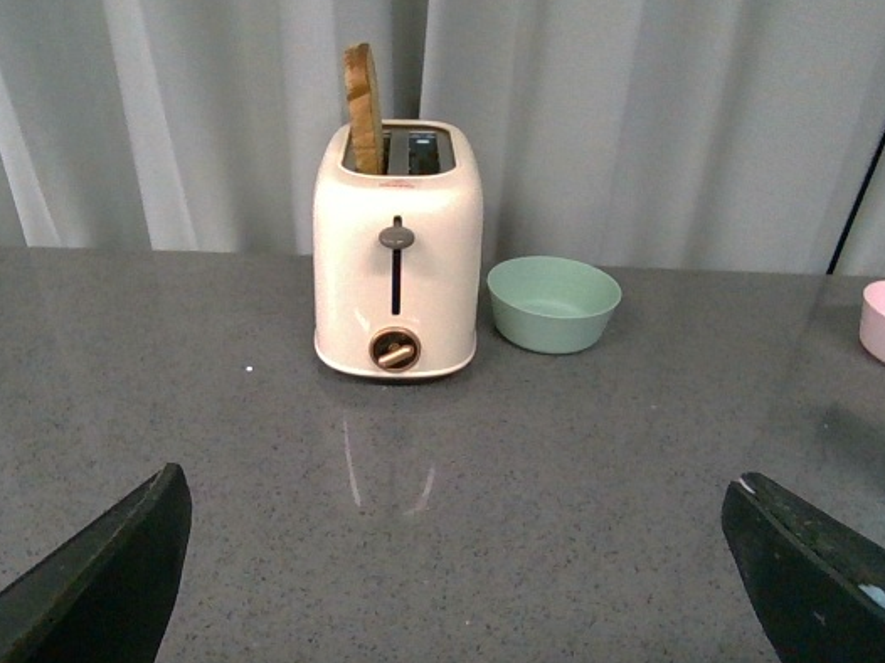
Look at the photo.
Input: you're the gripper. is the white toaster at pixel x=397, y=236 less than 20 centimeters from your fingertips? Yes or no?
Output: no
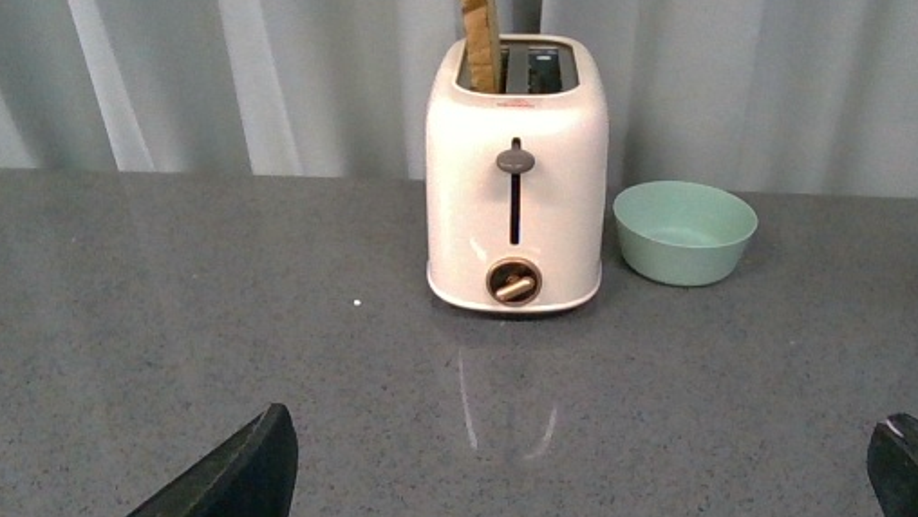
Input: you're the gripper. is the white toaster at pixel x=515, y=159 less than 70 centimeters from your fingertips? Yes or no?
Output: yes
